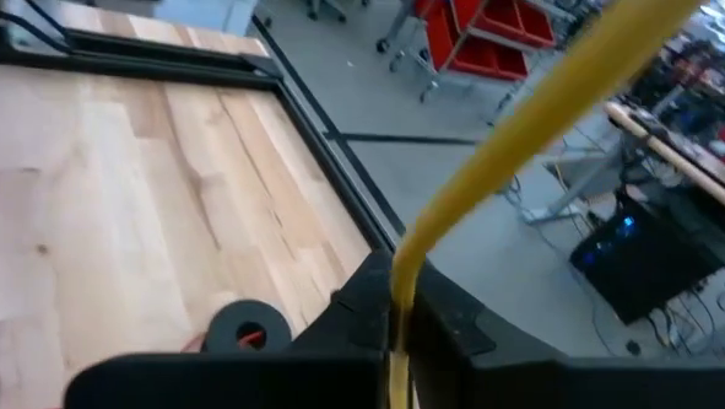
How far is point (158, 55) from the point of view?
559 millimetres

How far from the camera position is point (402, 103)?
2.80m

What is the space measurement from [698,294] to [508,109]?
2068 millimetres

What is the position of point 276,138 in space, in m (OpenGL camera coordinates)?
(-0.124, 0.095, -0.570)

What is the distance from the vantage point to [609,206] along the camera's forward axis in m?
2.96

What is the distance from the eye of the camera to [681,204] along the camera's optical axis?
2.00m

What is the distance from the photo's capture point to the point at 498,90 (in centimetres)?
377.1

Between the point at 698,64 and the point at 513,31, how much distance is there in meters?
2.45

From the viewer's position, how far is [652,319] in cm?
214.5

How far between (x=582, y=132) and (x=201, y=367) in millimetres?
4752

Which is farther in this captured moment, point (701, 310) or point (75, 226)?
point (701, 310)

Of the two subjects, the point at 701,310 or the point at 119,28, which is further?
the point at 701,310

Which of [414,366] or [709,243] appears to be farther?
[709,243]

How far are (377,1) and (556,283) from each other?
3.36 metres

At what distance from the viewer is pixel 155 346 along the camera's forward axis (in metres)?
0.31

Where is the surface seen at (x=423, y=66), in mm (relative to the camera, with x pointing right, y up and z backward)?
(492, 1106, -3197)

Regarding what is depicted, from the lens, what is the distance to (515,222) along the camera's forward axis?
7.610ft
